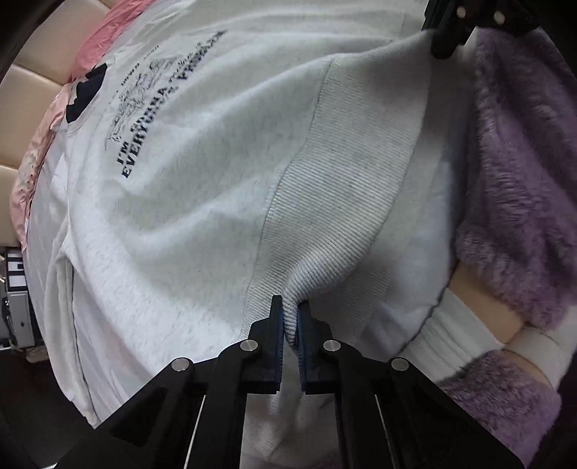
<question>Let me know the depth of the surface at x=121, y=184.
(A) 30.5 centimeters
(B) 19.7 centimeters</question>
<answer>B</answer>
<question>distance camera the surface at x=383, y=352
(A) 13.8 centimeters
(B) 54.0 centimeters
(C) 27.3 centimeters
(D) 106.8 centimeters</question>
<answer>A</answer>
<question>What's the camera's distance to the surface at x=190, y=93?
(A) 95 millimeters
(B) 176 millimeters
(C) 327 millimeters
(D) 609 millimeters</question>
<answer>B</answer>
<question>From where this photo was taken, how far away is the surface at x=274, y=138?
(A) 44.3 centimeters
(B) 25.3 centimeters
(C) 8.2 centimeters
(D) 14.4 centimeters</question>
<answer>D</answer>
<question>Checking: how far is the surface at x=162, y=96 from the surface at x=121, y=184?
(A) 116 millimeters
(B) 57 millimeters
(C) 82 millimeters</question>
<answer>A</answer>
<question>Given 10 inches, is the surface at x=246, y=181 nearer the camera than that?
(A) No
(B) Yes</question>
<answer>B</answer>
